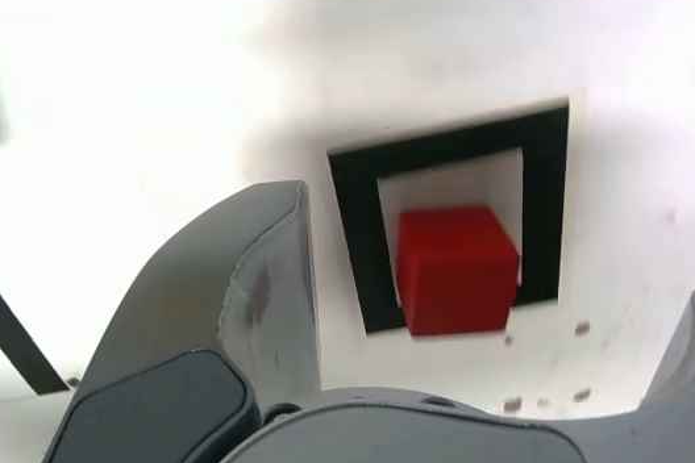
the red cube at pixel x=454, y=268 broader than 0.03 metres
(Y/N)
Y.

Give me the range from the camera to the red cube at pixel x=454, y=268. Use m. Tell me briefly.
Looks like 0.202 metres.

